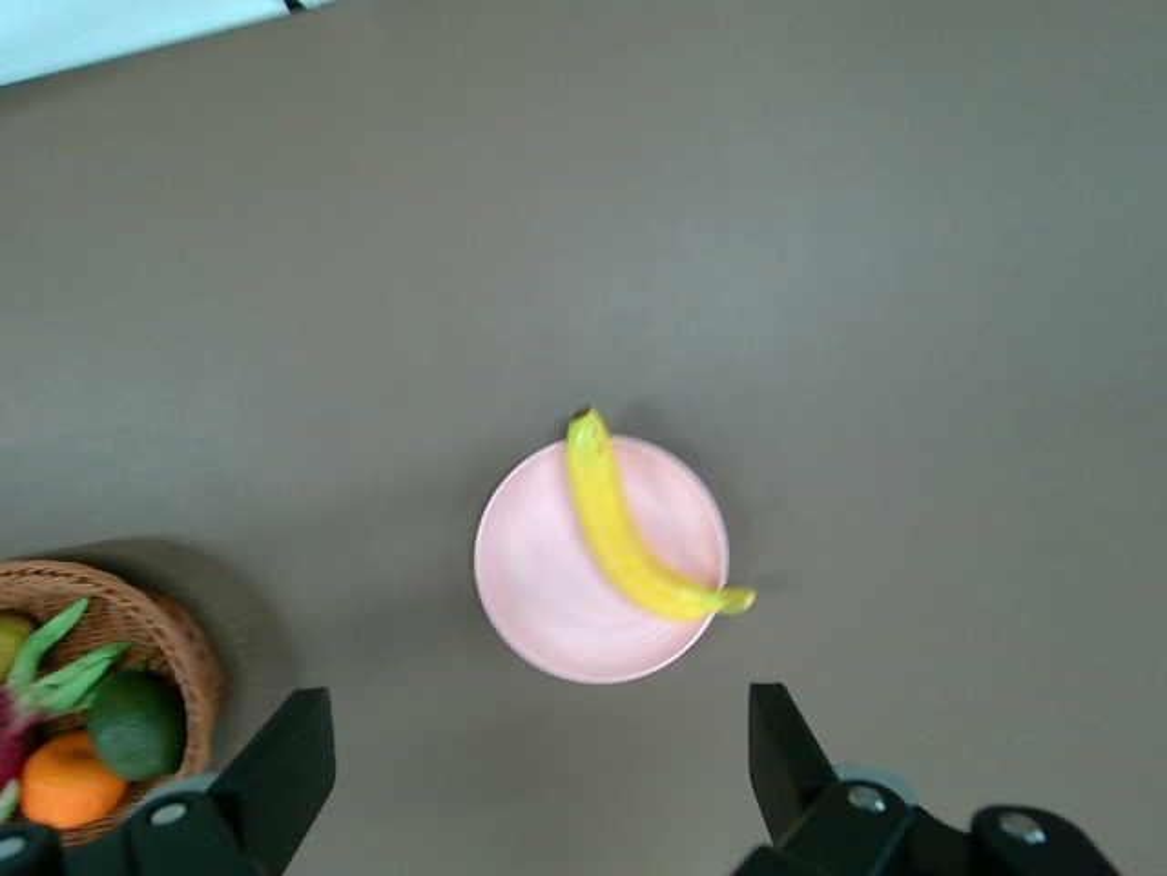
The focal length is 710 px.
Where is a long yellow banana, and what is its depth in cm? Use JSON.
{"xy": [659, 588], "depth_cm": 55.2}
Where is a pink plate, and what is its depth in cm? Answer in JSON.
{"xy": [553, 606], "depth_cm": 58.1}
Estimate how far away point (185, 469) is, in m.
0.592
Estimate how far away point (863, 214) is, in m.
0.545
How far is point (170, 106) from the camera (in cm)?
56.4
